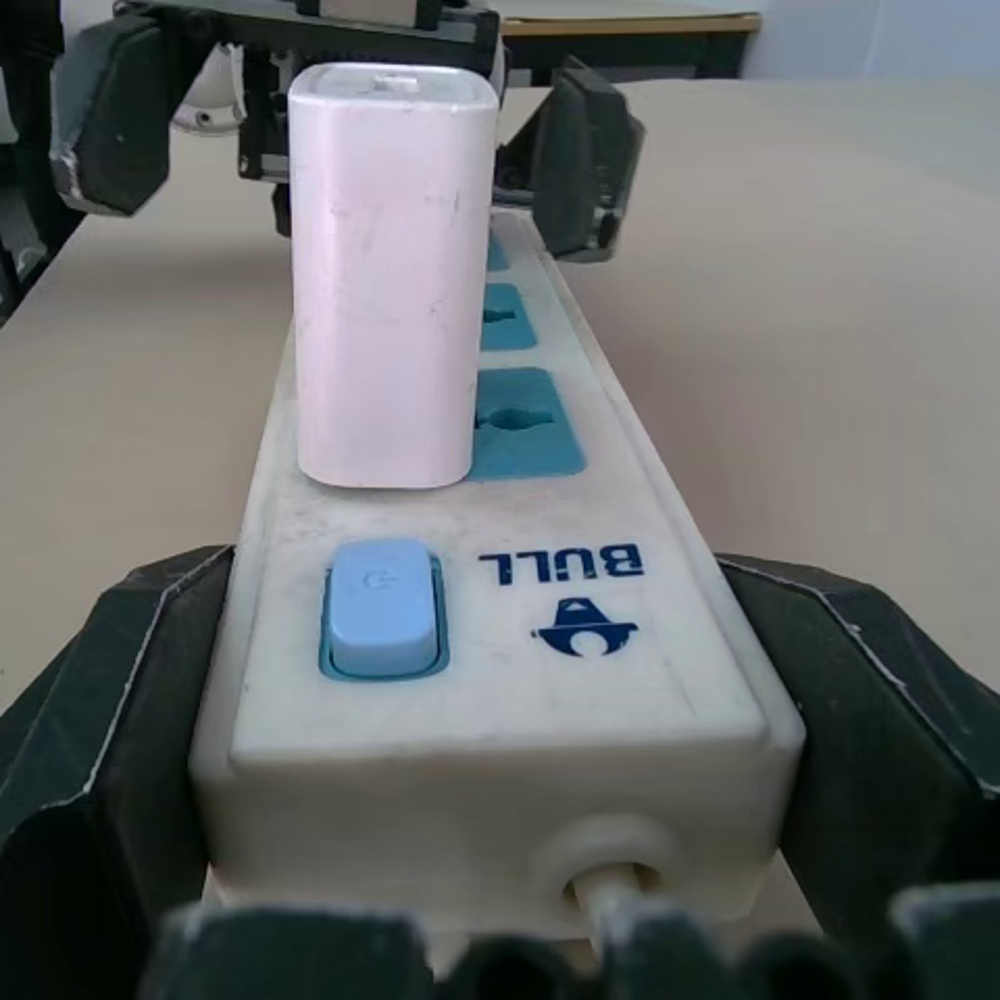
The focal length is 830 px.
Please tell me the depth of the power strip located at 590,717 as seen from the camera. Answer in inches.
Its depth is about 2.9 inches.

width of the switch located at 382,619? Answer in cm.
That'd be about 1.1 centimeters.

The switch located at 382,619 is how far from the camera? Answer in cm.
Looks like 7.9 centimeters.

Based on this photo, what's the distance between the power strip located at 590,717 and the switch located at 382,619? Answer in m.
It comes to 0.021 meters.

